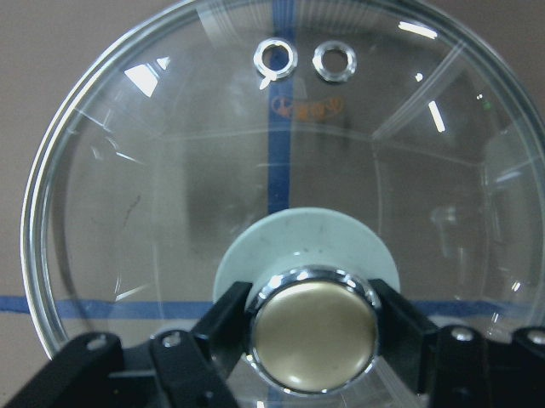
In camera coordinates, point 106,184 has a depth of 185 millimeters.
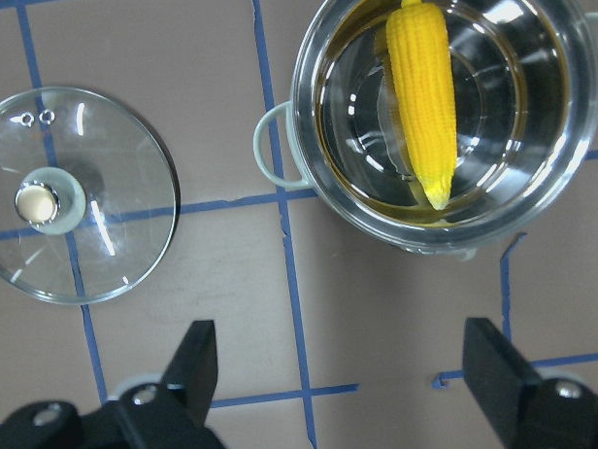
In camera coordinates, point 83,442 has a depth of 96 millimeters.
